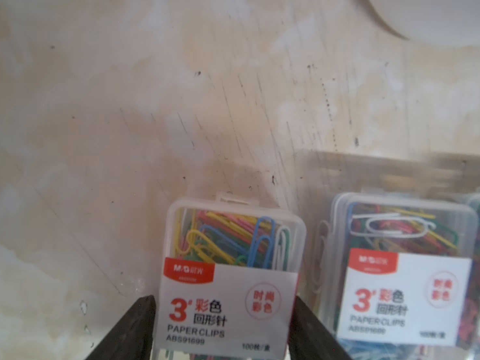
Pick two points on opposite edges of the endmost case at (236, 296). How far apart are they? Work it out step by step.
Actual size ≈ 4.6 cm
Opposite edges: (159, 288), (293, 303)
Apparent size = √((293 − 159)² + (303 − 288)²) = 135 px
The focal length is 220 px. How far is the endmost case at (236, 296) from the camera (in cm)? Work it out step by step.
Distance = focal length × actual size / apparent size = 220 × 4.6 / 135 = 7.5 cm
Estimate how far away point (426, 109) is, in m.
0.09
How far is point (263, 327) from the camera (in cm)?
7.6
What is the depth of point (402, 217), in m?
0.08
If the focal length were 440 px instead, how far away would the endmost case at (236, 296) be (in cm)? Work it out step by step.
Distance = focal length × actual size / apparent size = 440 × 4.6 / 135 = 15.0 cm
